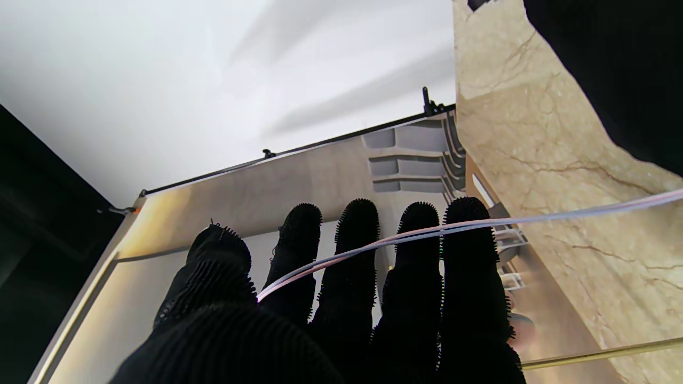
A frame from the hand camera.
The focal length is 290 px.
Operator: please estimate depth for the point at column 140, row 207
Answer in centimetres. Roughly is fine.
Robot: The depth is 110 cm.
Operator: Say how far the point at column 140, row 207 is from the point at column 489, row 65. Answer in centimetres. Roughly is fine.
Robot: About 119 cm apart.
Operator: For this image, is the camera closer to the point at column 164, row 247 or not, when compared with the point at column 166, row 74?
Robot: Yes
